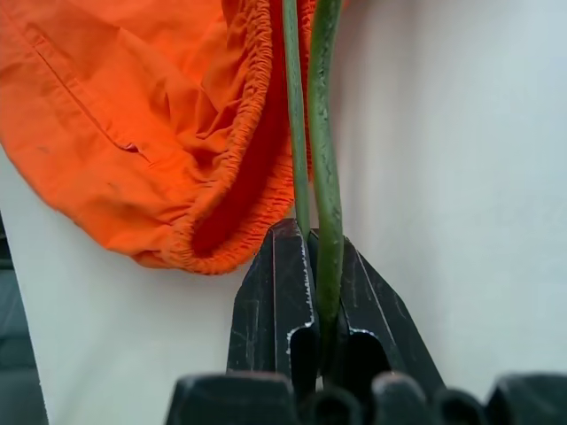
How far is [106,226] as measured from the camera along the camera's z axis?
5.13 inches

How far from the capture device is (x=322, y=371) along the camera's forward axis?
0.214ft

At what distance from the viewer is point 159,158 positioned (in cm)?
15.5

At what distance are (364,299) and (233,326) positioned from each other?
0.079 ft

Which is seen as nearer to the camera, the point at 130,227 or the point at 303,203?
the point at 303,203

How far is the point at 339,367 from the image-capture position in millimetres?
62

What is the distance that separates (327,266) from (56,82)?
0.203 m

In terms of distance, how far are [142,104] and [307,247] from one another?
148mm

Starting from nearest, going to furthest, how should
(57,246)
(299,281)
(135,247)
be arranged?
(299,281)
(135,247)
(57,246)

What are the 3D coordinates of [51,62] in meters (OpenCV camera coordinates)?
(-0.129, -0.085, 0.197)

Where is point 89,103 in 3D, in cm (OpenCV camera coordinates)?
(-10.2, -5.9, 18.7)

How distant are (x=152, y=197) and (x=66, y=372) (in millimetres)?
93

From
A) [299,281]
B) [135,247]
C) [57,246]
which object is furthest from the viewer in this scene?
[57,246]

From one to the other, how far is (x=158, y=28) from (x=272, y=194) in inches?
5.73

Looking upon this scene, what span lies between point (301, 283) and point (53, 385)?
0.489 feet

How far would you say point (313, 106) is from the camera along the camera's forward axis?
65mm

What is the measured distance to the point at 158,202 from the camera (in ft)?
0.418

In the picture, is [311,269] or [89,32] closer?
[311,269]

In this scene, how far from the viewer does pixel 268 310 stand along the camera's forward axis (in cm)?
6.2

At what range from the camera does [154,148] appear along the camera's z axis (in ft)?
0.528

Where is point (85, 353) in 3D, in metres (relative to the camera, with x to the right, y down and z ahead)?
(-0.086, 0.064, 0.154)

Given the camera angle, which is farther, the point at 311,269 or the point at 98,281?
the point at 98,281

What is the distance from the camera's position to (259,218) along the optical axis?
0.388 feet
